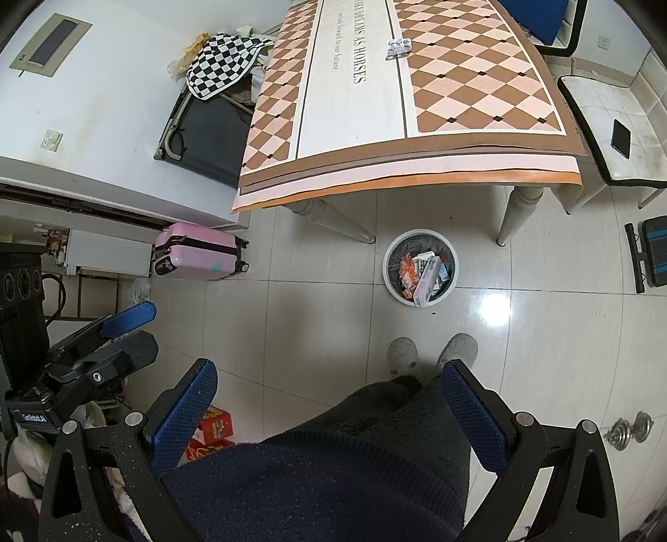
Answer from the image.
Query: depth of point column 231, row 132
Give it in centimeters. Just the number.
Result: 113.7
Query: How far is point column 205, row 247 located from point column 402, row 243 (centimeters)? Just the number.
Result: 94.9
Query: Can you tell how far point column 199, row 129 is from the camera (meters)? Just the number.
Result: 1.002
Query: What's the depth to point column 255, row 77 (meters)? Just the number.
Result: 1.004
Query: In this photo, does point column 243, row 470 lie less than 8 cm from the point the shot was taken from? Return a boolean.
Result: false
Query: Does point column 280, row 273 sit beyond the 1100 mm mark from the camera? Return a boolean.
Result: true
